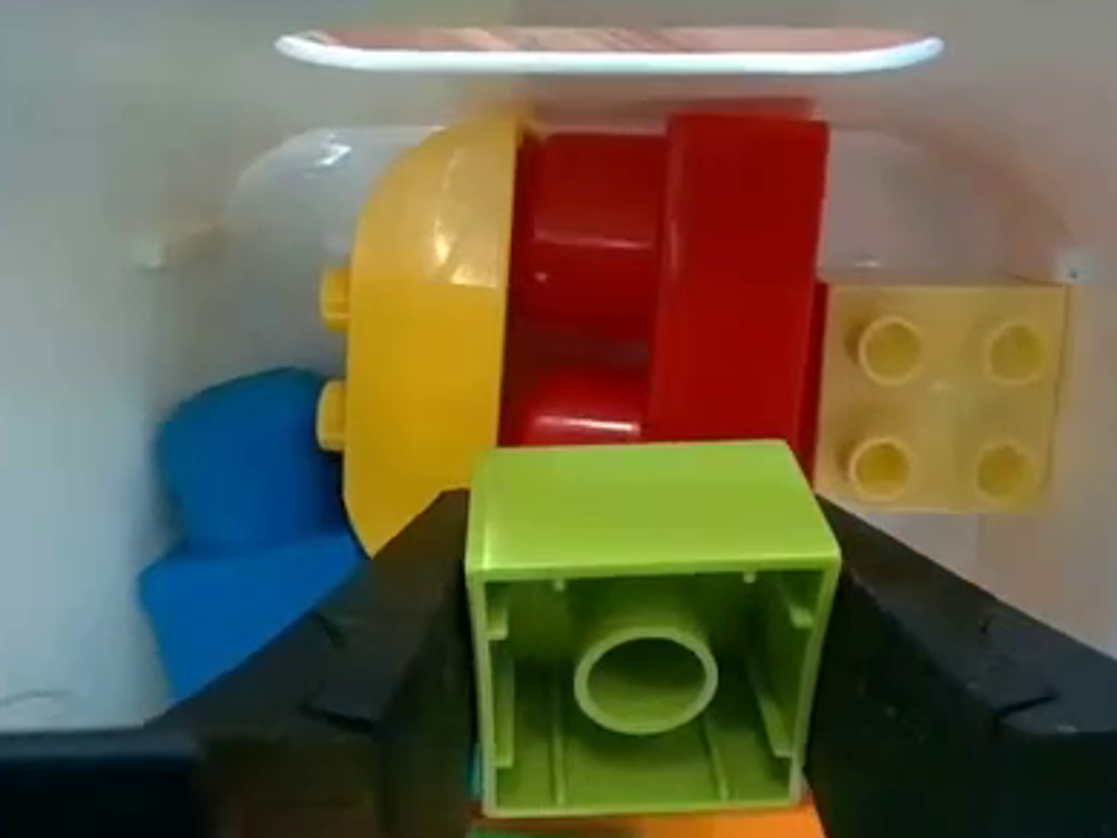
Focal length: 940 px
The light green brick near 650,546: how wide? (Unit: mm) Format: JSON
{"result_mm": 31}
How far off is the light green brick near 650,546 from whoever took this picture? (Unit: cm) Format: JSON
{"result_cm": 8.2}
